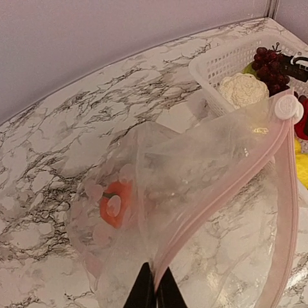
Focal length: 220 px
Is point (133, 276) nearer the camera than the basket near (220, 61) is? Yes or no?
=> Yes.
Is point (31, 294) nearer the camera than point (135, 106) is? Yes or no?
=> Yes.
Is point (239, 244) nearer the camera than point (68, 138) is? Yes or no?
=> Yes.
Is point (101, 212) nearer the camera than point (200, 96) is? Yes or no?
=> Yes.
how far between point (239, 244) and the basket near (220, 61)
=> 33.3 cm.
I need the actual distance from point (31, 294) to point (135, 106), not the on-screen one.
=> 44.6 cm.
